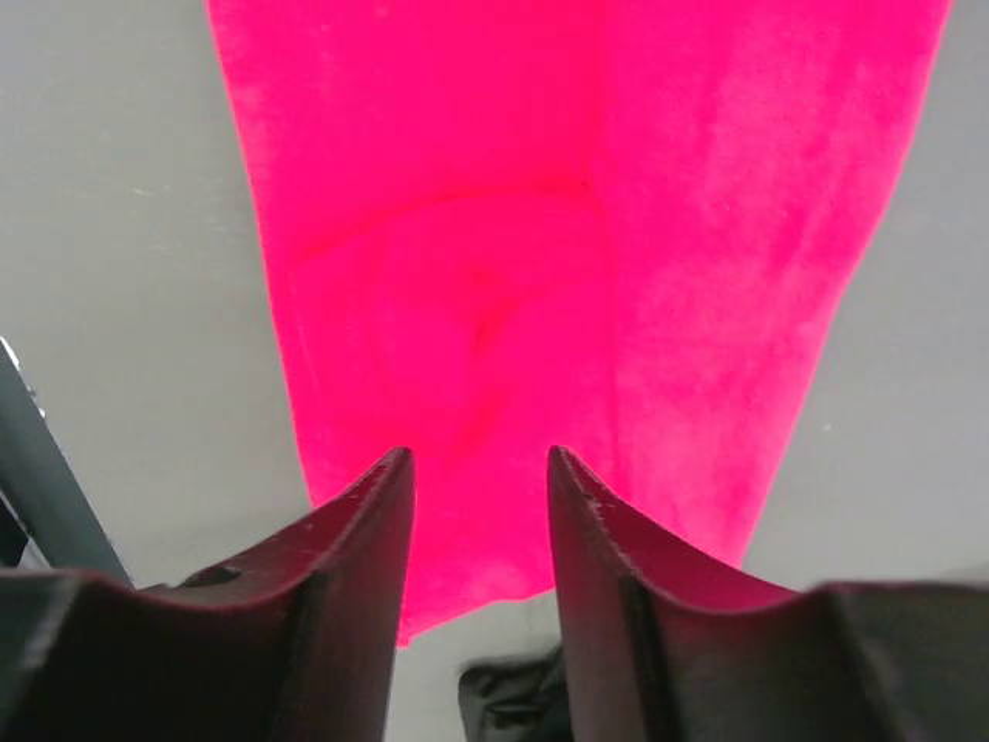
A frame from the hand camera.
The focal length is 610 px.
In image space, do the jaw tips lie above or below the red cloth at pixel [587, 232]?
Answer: The jaw tips appear below the red cloth at pixel [587, 232] in the photo.
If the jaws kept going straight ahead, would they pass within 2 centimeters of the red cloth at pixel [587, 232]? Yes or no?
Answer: No.
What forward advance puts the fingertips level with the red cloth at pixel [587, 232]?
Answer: The red cloth at pixel [587, 232]: 8.3 centimeters.
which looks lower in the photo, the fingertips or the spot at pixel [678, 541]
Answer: The spot at pixel [678, 541] is lower in the photo.
